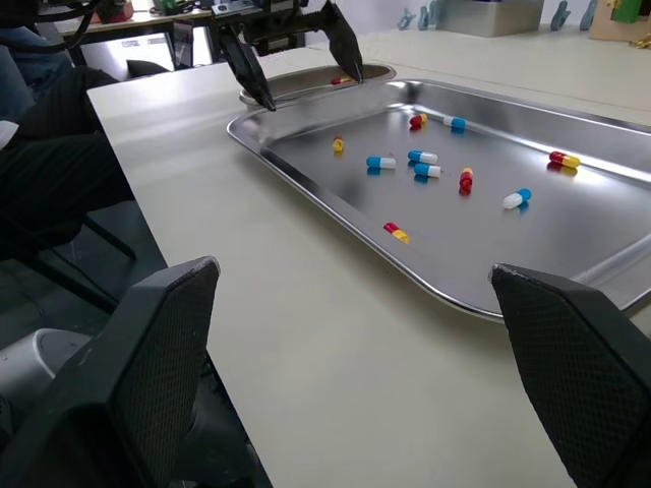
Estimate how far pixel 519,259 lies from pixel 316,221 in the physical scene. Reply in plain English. Just about 4.4 in.
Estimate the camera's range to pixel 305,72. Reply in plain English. It's about 19.3 in away.
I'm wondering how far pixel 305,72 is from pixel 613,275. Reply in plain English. Around 17.1 in.
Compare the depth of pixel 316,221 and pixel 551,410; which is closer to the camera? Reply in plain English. Going with pixel 551,410.
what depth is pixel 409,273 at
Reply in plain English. 6.0 in.
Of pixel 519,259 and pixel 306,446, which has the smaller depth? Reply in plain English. Pixel 306,446 is closer.
